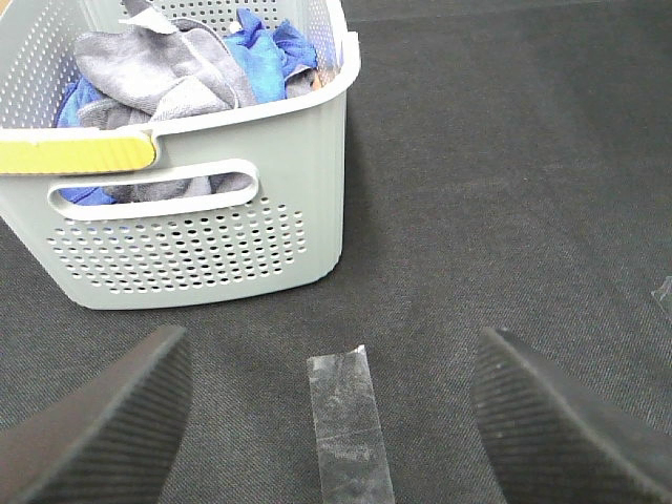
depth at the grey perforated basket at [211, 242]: 359 mm
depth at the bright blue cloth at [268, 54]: 567 mm
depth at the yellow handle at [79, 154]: 275 mm
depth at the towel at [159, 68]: 446 mm
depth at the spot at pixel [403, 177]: 517 mm
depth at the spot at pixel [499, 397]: 106 mm
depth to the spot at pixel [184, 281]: 389 mm
